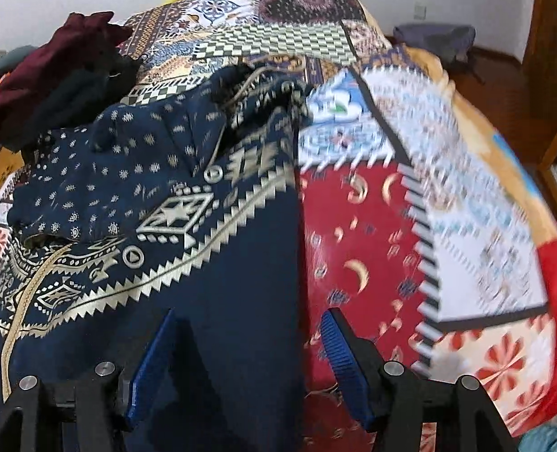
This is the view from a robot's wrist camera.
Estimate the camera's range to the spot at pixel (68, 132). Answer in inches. 12.5 inches
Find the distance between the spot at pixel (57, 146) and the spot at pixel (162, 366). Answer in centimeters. 39.6 centimeters
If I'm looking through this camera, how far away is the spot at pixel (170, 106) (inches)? 9.1 inches
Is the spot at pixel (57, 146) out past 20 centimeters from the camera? yes
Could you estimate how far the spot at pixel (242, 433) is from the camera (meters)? 0.090 meters
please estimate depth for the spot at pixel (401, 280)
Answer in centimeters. 12.1 centimeters
